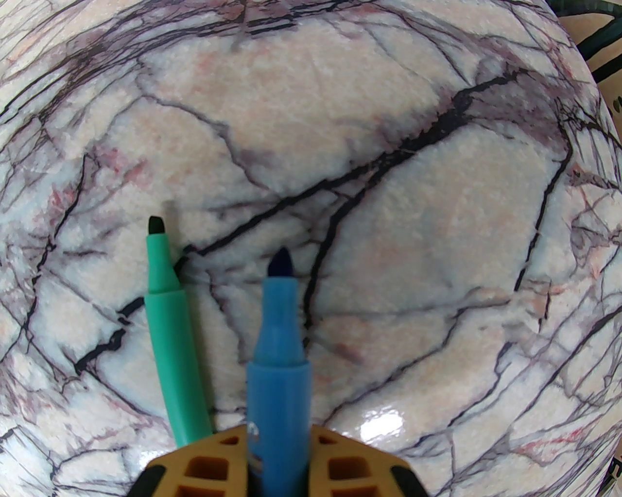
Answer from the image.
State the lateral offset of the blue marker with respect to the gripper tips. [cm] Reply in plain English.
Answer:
The left-right offset of the blue marker with respect to the end effector is 0.5 centimetres left.
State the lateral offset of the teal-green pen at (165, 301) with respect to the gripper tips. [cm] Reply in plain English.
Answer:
The left-right offset of the teal-green pen with respect to the end effector is 3.9 centimetres left.
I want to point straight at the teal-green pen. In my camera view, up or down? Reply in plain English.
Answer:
For the fingers to point right at the teal-green pen, the wrist-cam view says move up.
